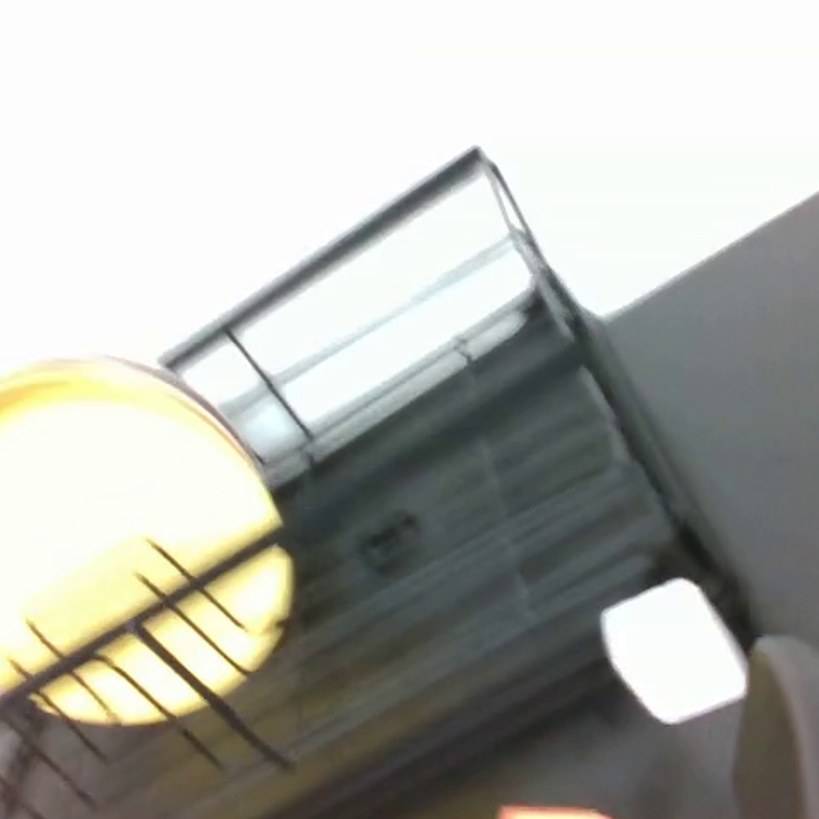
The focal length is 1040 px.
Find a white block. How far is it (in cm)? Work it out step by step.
Pixel: (675, 648)
Opposite edges: (644, 591), (705, 714)
Size in pixels = √((705 − 644)² + (714 − 591)²) = 137 px
True size ≈ 4.9 cm
Distance from the camera = focal length × true size ÷ size in pixels = 1040 × 4.9 ÷ 137 = 37.2 cm
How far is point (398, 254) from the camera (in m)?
0.665
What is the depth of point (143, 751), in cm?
53.4
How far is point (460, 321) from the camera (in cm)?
69.4
